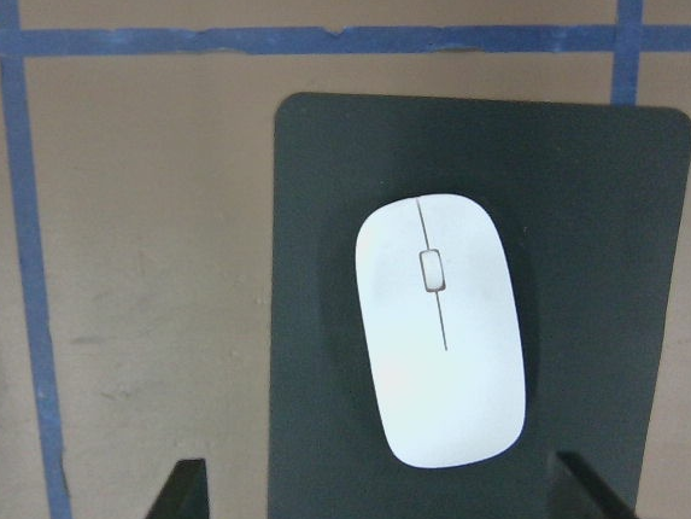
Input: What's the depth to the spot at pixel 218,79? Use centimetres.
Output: 21.6 centimetres
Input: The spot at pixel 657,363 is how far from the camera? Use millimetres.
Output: 239 millimetres
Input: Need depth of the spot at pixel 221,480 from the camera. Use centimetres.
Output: 24.6 centimetres
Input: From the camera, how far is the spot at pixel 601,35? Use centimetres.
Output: 21.5 centimetres
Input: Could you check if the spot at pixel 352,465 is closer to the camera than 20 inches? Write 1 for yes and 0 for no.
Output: 1
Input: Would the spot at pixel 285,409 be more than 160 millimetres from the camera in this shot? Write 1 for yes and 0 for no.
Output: 1
